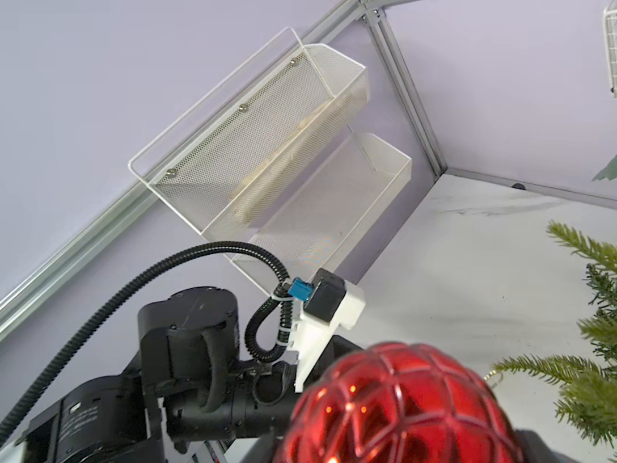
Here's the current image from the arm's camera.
Query: Estimate the camera's range to the spot at (439, 229).
Result: 76.8cm
Query: Measure the red faceted ornament at (400, 434) to the spot at (439, 229), straight line.
Result: 74.7cm
Query: Note to self: check how much farther the spot at (421, 311) is from the camera than the spot at (322, 347).
Result: 34.7cm
Query: Between the red faceted ornament at (400, 434) and the spot at (459, 87), what's closest to the camera?
Result: the red faceted ornament at (400, 434)
Query: Tell me the distance between the camera and the spot at (568, 178).
Result: 61.9cm
